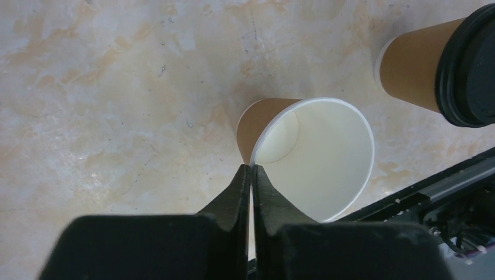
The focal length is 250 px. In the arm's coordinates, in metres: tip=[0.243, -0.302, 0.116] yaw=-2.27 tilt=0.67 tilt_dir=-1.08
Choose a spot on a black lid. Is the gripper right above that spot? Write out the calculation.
Black lid: at (464, 87)
Going straight down, the gripper lands at: (223, 135)
Gap right in the picture ≈ 0.155 m
Gap up in the picture ≈ 0.048 m
Picture right, in the arm's axes = (cos(yaw), sin(yaw)) = (cos(-2.27), sin(-2.27)) = (-0.644, -0.765)
Picture up, in the arm's axes = (-sin(yaw), cos(yaw)) = (0.765, -0.644)
Move = gap right × picture right + gap up × picture up = 0.155 × (-0.644, -0.765) + 0.048 × (0.765, -0.644) = (-0.063, -0.149) m
New position = tip + move = (0.243, -0.302) + (-0.063, -0.149) = (0.180, -0.451) m
Length of the move = √((-0.063)² + (-0.149)²) = 0.162 m
Lined up (within 0.02 m)? 0.162 ≥ 0.02, so no
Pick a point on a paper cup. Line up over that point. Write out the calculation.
Paper cup: at (304, 137)
Going straight down, the gripper lands at: (223, 135)
Gap right in the picture ≈ 0.070 m
Gap up in the picture ≈ 0.001 m
Picture right, in the arm's axes = (cos(yaw), sin(yaw)) = (cos(-2.27), sin(-2.27)) = (-0.644, -0.765)
Picture up, in the arm's axes = (-sin(yaw), cos(yaw)) = (0.765, -0.644)
Move = gap right × picture right + gap up × picture up = 0.070 × (-0.644, -0.765) + 0.001 × (0.765, -0.644) = (-0.044, -0.054) m
New position = tip + move = (0.243, -0.302) + (-0.044, -0.054) = (0.199, -0.356) m
Length of the move = √((-0.044)² + (-0.054)²) = 0.070 m
Already lined up (within 0.02 m)? 0.070 ≥ 0.02, so no
